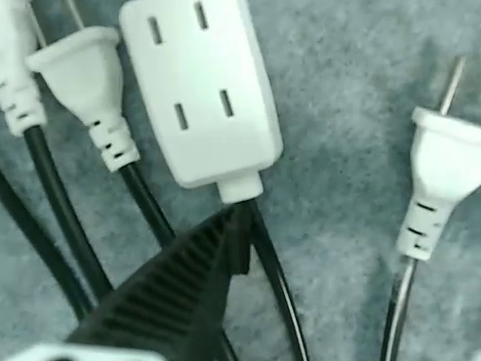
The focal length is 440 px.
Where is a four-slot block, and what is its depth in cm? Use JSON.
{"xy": [200, 82], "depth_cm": 10.6}
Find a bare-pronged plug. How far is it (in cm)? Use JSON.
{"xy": [453, 158], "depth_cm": 10.9}
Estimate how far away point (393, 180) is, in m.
0.122
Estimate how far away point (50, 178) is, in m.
0.118
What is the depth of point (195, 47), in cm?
10.5
